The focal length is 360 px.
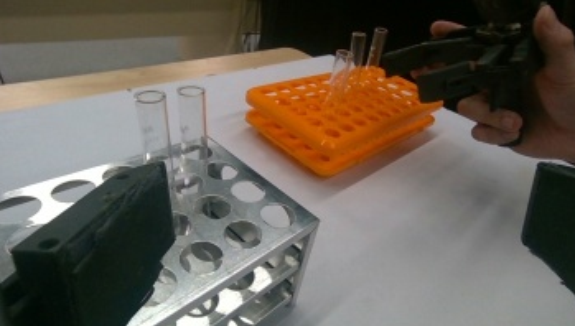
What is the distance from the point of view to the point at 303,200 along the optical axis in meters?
0.32

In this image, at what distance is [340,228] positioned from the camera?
29.7 cm

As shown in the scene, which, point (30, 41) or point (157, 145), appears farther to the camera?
point (30, 41)

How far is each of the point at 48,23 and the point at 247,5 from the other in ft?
2.78

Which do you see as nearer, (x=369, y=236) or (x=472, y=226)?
(x=369, y=236)

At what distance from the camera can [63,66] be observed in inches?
58.32

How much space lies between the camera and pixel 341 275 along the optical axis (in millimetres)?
255

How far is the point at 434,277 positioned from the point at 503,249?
0.292ft

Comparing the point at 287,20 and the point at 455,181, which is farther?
the point at 287,20

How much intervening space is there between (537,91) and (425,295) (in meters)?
0.20

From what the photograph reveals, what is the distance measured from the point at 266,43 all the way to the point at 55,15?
78.6cm

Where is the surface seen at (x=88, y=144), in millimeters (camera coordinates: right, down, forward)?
(-180, -17, 334)

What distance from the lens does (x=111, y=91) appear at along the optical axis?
1.519ft

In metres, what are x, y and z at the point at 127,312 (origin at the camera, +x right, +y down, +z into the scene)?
(-0.032, 0.030, 0.073)

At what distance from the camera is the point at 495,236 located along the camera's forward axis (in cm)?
31.9

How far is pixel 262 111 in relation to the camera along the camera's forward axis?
0.36 m

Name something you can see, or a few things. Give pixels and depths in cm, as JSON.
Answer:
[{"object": "orange rack", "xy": [331, 125], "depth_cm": 34.1}]

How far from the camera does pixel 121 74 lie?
50.6 centimetres
